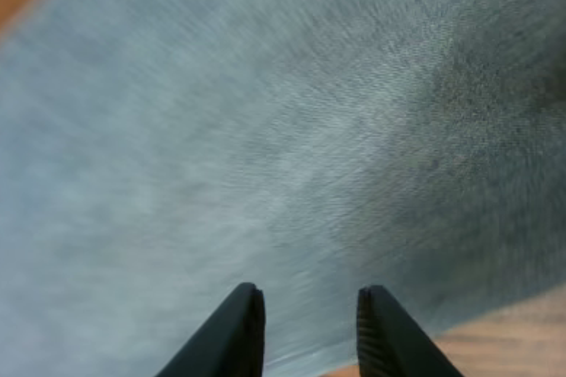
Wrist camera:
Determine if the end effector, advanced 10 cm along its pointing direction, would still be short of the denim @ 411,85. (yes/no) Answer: no
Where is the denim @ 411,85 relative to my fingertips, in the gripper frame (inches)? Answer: 1.1 in right, 1.1 in up and 2.3 in forward
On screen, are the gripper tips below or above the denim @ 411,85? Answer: below
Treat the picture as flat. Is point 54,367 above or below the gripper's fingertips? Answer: below
